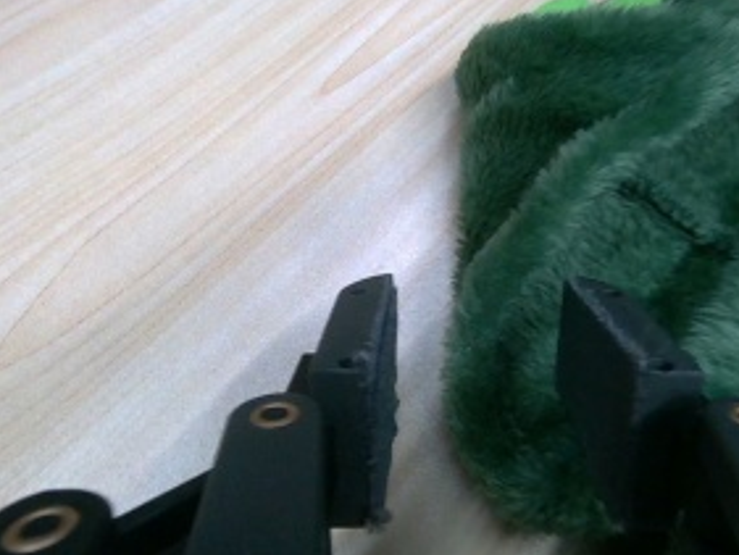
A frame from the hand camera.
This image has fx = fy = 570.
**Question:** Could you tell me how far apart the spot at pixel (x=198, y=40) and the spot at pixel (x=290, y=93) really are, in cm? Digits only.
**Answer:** 3.4

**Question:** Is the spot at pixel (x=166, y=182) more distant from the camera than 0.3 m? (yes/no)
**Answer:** no

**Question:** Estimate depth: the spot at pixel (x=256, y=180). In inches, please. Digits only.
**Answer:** 5.7

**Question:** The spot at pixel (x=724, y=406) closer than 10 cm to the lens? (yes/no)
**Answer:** yes

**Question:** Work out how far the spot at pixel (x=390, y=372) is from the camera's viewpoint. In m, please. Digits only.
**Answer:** 0.089

